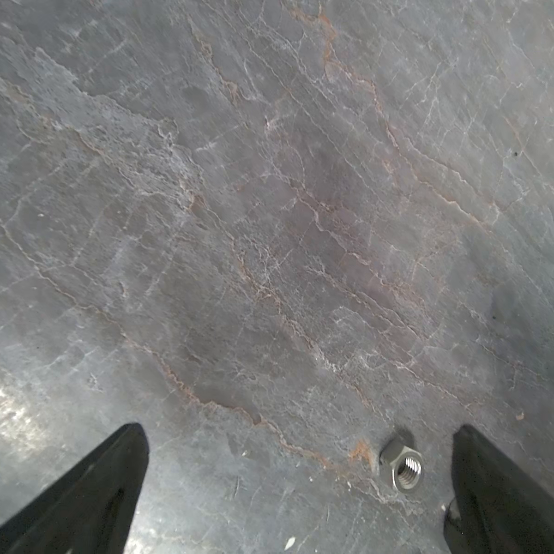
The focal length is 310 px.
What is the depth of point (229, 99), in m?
0.178
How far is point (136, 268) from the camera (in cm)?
15.4
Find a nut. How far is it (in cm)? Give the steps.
Location: (401, 464)
Edges: (381, 452), (420, 481)
Apparent size = √((420 - 381)² + (481 - 452)²) = 49 px
Physical size ≈ 2.9 cm
Distance from the camera = focal length × physical size / apparent size = 310 × 2.9 / 49 = 18.3 cm
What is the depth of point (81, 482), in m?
0.070
